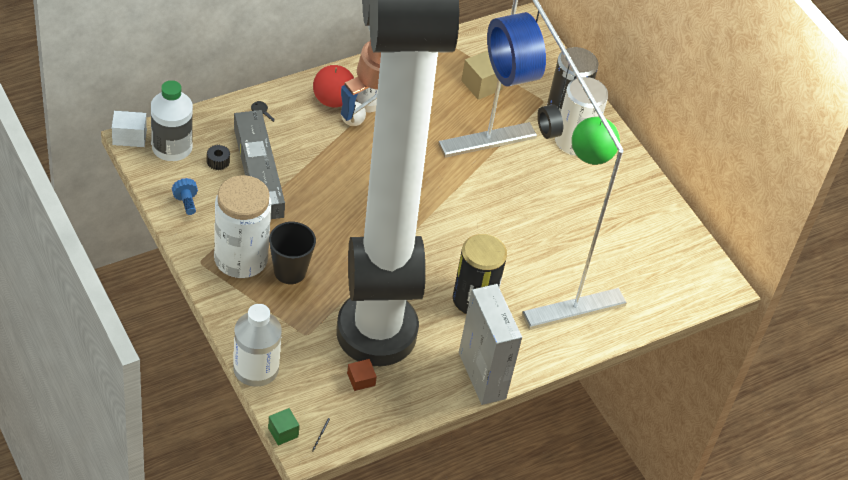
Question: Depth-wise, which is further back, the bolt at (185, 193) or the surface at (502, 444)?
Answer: It's the surface at (502, 444).

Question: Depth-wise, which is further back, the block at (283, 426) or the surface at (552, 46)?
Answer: It's the surface at (552, 46).

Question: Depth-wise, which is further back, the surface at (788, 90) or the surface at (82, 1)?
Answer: It's the surface at (82, 1).

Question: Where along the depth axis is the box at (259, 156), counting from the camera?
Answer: The box at (259, 156) sits about 2.64 m away.

